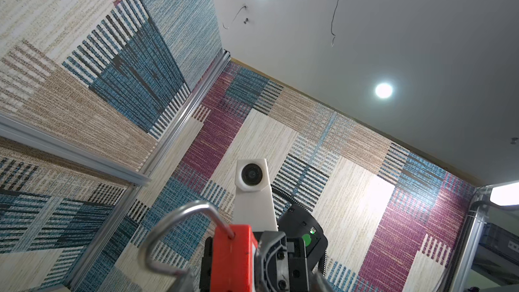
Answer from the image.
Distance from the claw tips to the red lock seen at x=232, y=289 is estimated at 21 mm.
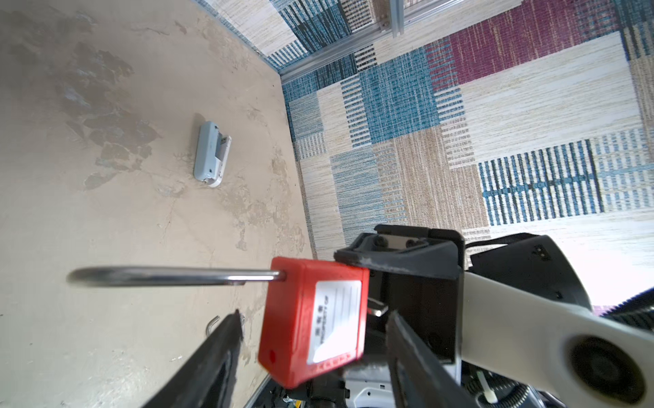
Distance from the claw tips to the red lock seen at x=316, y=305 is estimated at 10 mm.
